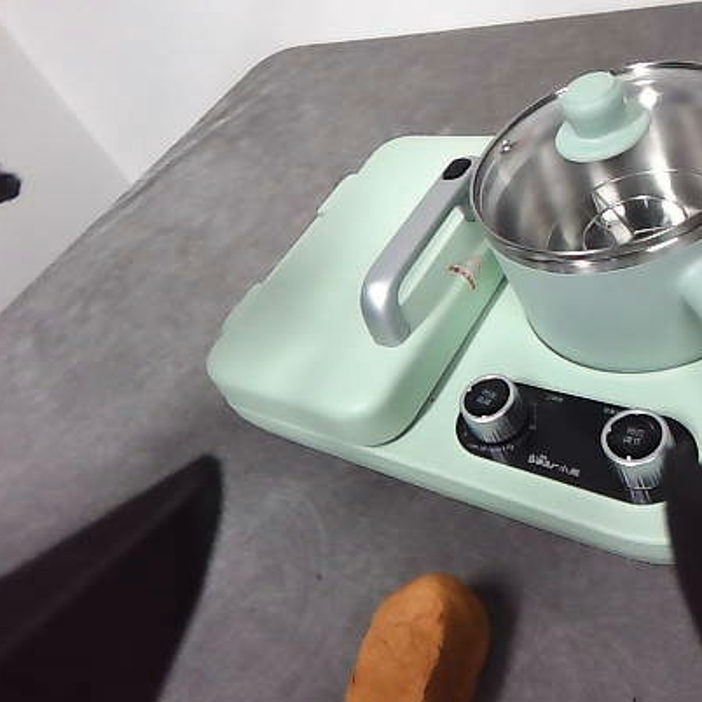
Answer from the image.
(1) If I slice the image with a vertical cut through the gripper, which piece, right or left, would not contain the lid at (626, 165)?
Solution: left
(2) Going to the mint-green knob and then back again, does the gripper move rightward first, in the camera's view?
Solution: yes
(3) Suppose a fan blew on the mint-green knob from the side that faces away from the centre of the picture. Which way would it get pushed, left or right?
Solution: left
